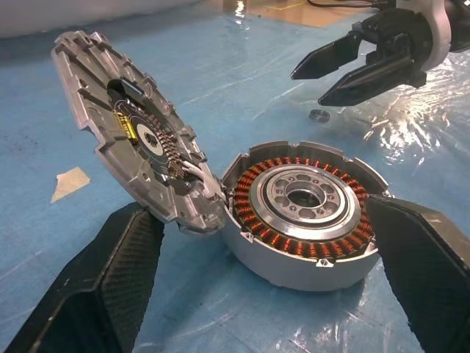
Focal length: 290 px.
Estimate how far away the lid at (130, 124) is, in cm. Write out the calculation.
Actual size ≈ 8.9 cm
Opposite edges: (61, 35), (214, 232)
Size in the image = sqrt((214 - 61)^2 + (232 - 35)^2) = 249 px
Distance = focal length * actual size / size in the image = 290 * 8.9 / 249 = 10.4 cm
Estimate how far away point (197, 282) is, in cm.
14.7
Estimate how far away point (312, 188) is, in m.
0.166
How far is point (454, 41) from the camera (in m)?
0.242
